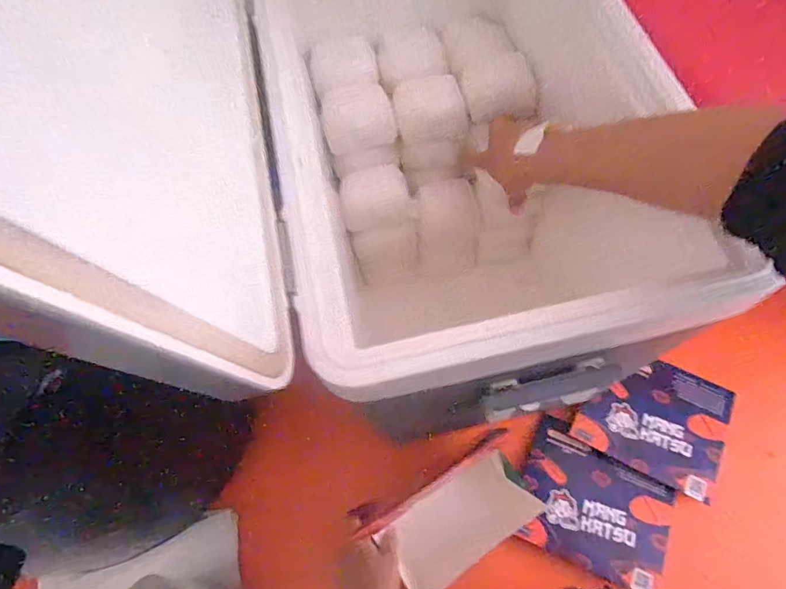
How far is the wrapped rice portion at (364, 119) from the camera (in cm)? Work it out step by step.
Edge pixels: (322, 124), (392, 109)
Actual size ≈ 8.3 cm
Size in the image = √((392 − 322)² + (124 − 109)²) = 72 px
Focal length ≈ 440 px
Depth = focal length × actual size ÷ size in the image = 440 × 8.3 ÷ 72 = 50.7 cm
